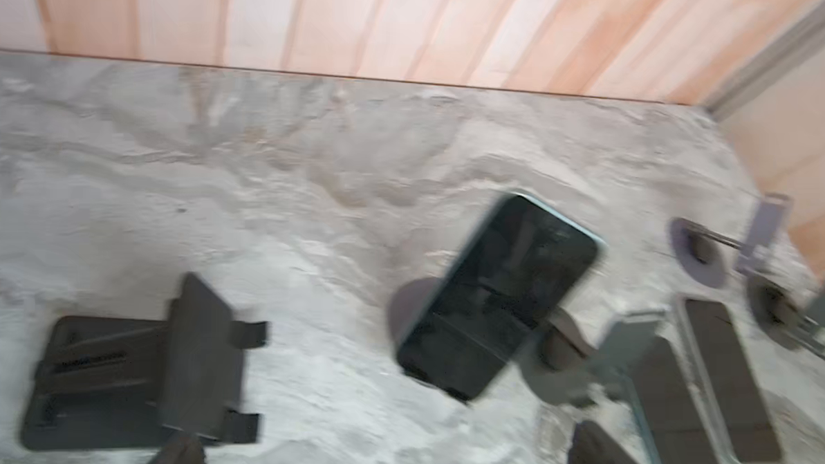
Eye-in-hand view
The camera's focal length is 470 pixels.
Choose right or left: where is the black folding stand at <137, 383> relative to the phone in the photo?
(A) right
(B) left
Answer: B
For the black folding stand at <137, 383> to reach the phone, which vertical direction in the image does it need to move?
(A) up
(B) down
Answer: A
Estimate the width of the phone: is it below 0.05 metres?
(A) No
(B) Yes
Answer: A
